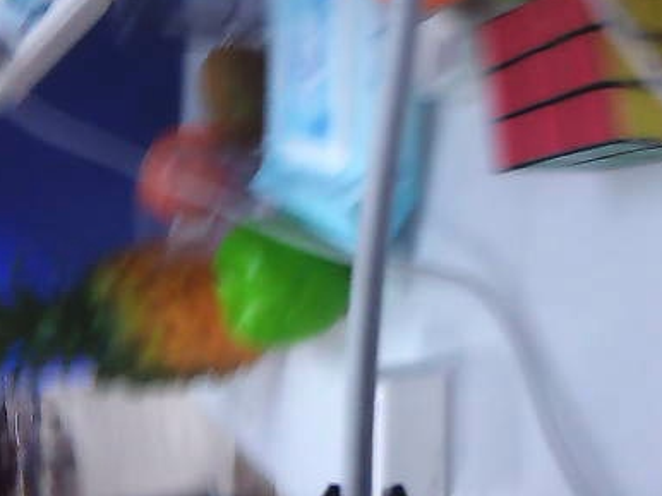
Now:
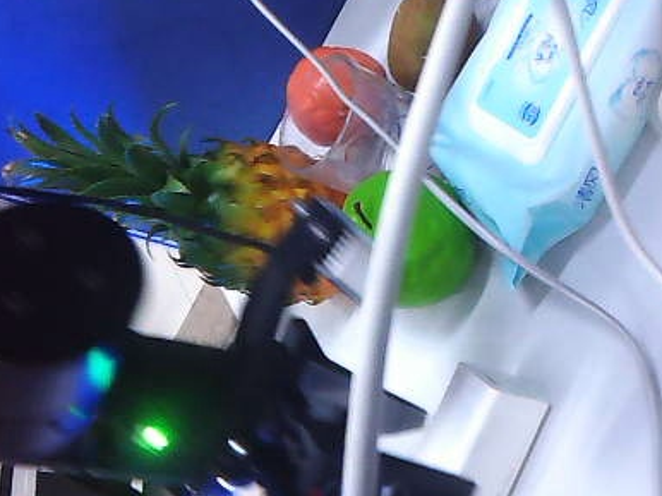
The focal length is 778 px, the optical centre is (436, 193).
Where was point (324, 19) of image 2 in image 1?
[167, 115]
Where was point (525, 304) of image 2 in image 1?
[402, 293]
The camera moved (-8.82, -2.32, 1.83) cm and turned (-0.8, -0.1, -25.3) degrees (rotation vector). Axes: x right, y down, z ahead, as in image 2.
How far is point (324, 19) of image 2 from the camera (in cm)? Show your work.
Same point in image 1: (167, 115)
Lens distortion: small
With the camera's turn undone = (167, 115) rotated by (0.8, 0.1, 25.3) degrees = (229, -3)
Shift in x = 229 - 324 = -95 px
Pixels from centre = 229 - 436 = -207 px
Depth = (focal length × move right - pixels from centre × move ahead) / shift = (778 × (-8.82) - (-207) × 1.83) / (-95) = (-6861.96 - (-378.81)) / (-95) = -6483.15 / (-95) = 68.2 cm
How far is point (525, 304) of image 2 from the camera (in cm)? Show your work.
Same point in image 1: (402, 293)
Lens distortion: small
With the camera's turn undone = (402, 293) rotated by (0.8, 0.1, 25.3) degrees = (366, 259)
Shift in x = 366 - 525 = -159 px
Pixels from centre = 366 - 436 = -70 px
Depth = (focal length × move right - pixels from centre × move ahead) / shift = (778 × (-8.82) - (-70) × 1.83) / (-159) = (-6861.96 - (-128.1)) / (-159) = -6733.86 / (-159) = 42.4 cm
